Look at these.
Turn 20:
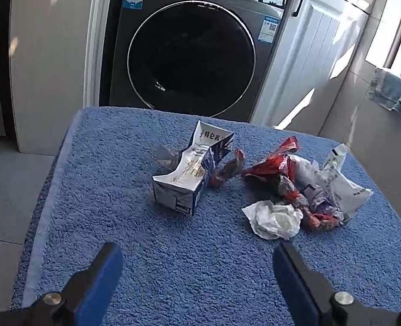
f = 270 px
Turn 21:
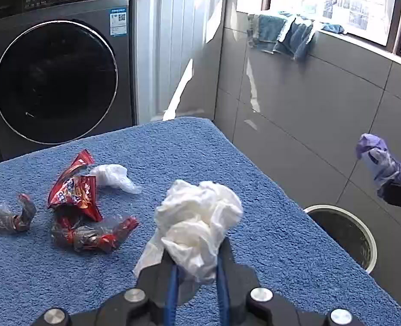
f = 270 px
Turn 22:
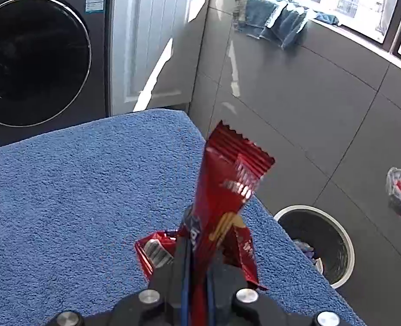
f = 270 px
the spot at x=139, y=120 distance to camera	47.6 cm.
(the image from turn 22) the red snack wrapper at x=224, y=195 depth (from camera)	9.6 cm.
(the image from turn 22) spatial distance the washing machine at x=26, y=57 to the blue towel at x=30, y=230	71.2 cm.
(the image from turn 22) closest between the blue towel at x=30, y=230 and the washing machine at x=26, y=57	The blue towel.
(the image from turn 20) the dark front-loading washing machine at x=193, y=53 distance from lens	92.1 cm.
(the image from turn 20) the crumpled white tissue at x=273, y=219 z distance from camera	29.7 cm.
